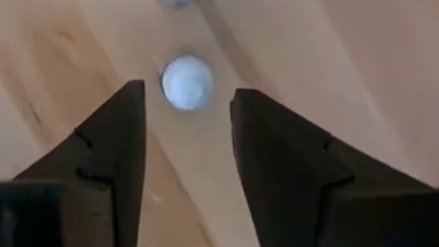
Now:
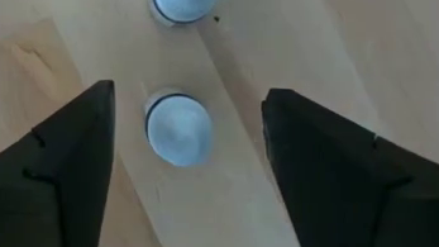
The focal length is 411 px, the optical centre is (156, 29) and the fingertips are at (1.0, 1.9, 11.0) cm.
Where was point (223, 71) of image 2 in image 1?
[220, 37]
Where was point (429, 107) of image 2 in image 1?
[395, 54]
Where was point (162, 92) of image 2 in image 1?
[171, 57]
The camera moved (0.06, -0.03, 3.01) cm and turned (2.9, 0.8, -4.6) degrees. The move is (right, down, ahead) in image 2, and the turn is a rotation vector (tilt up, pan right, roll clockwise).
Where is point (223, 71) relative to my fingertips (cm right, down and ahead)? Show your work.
Match in image 1: (220, 37)
Lens distortion: small
Corrected for the turn = (220, 37) rotated by (-2.9, -0.8, 4.6) degrees = (213, 63)
Disparity in x = 213 - 223 = -10 px
Pixels from centre = 213 - 156 = 57 px
Depth = (focal length * move right - pixels from centre * move ahead) / disparity = (411 * 0.06 - 57 * 3.01) / (-10) = (24.66 - 171.57) / (-10) = -146.91 / (-10) = 14.7 cm
Right of the camera = (x - centre x) * depth / focal length = (223 - 156) * 14.7 / 411 = 2.4 cm
Down from the camera = (y - centre y) * depth / focal length = (71 - 29) * 14.7 / 411 = 1.5 cm
Offset = (right, down, depth) - fingertips = (2.4, 1.5, 14.7) - (1.0, 1.9, 11.0) = (1.4, -0.4, 3.7) cm
Is that point where the fingertips would close? no
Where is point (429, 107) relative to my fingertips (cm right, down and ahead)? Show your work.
Match in image 1: (395, 54)
Lens distortion: small
Corrected for the turn = (395, 54) rotated by (-2.9, -0.8, 4.6) degrees = (385, 94)
Disparity in x = 385 - 429 = -44 px
Pixels from centre = 385 - 156 = 229 px
Depth = (focal length * move right - pixels from centre * move ahead) / disparity = (411 * 0.06 - 229 * 3.01) / (-44) = (24.66 - 689.29) / (-44) = -664.63 / (-44) = 15.1 cm
Right of the camera ≈ 10.2 cm
Down from the camera ≈ 2.9 cm
Offset = (right, down, depth) - fingertips = (10.2, 2.9, 15.1) - (1.0, 1.9, 11.0) = (9.2, 1.0, 4.1) cm
Is that point where the fingertips would close? no
